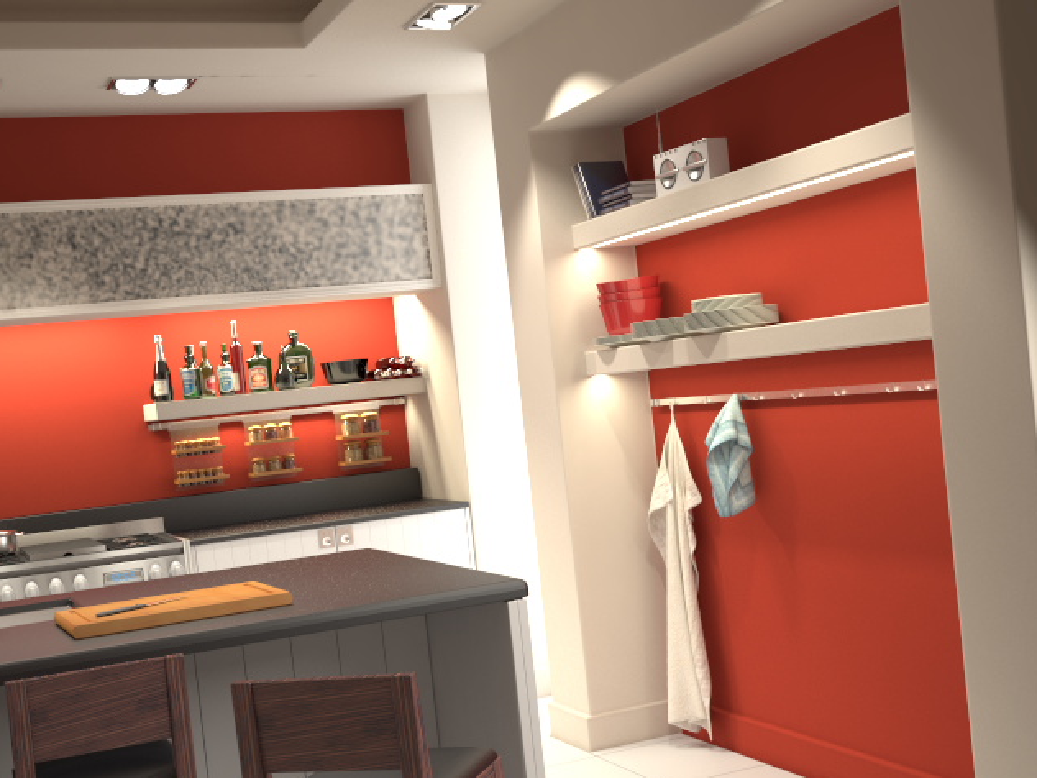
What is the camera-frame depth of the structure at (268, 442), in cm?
746.1
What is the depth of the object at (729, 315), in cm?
521.8
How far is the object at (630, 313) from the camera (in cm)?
595.0
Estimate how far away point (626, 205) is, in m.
5.75
